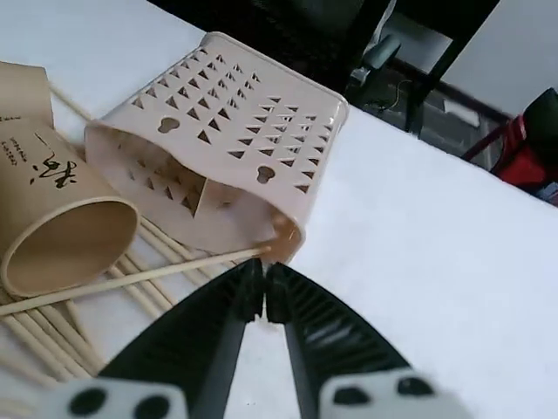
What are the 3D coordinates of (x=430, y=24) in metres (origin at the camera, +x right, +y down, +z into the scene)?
(0.630, -0.813, 1.732)

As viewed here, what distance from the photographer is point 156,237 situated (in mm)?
281

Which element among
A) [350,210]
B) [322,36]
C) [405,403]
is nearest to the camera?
[405,403]

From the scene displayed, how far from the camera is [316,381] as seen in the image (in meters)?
0.082

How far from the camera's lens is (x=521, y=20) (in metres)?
1.792

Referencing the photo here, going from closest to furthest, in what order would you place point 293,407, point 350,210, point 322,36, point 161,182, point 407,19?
1. point 293,407
2. point 161,182
3. point 350,210
4. point 322,36
5. point 407,19

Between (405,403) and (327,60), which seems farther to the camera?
(327,60)

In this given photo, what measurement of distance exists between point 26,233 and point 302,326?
0.160m

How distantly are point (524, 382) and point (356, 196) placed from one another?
0.202 meters

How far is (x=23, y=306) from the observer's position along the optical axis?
227 millimetres

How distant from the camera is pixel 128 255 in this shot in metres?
0.266

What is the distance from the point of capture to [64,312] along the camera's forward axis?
0.234 m

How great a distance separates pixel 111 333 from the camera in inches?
9.29

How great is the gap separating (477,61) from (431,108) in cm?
31.1

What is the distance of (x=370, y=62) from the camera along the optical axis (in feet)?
2.666

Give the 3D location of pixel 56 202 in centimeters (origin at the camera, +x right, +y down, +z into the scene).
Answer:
(-11.6, -0.3, 19.8)

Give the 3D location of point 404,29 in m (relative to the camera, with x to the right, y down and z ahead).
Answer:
(0.596, -0.907, 1.987)

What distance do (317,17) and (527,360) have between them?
627 millimetres

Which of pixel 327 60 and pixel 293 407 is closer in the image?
pixel 293 407

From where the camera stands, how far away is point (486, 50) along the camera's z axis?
6.336ft

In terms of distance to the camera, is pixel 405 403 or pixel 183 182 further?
pixel 183 182

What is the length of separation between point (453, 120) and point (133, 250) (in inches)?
81.59

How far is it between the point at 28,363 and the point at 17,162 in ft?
0.359
